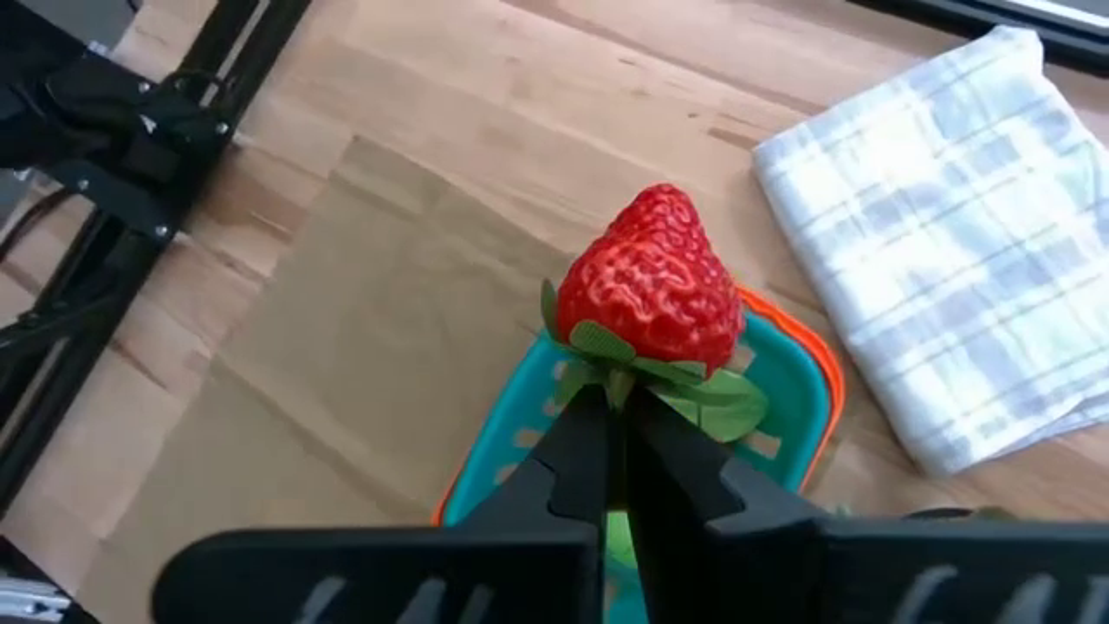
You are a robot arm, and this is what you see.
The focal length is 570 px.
depth at the teal basket (inches): 12.2
the red strawberry_width (inches): 1.2
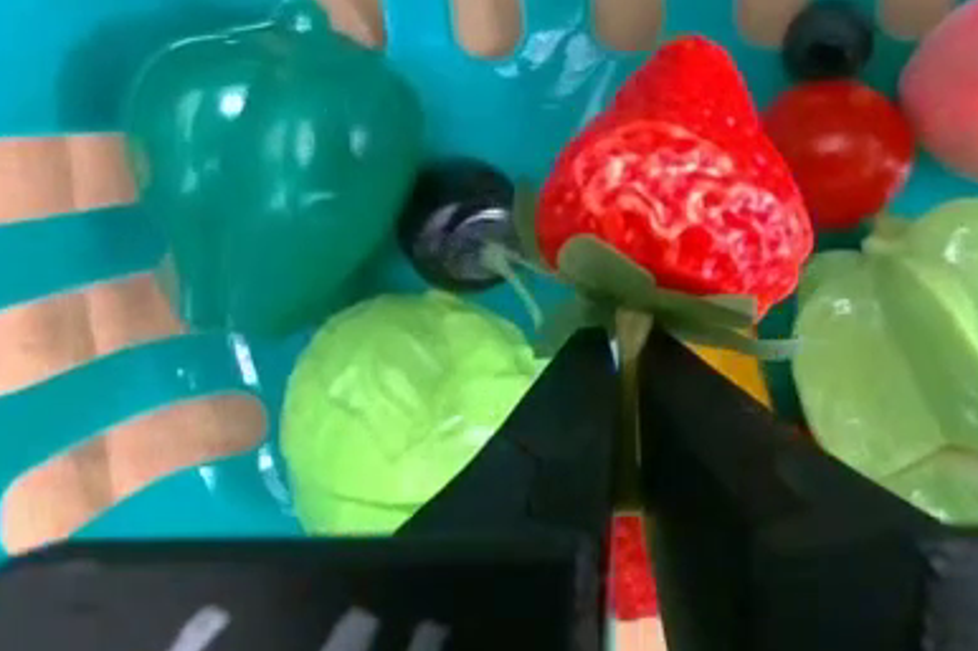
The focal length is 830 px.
depth at the red strawberry @ <672, 183> (inches): 4.1
the toy produce @ <272, 117>_width (inches): 1.8
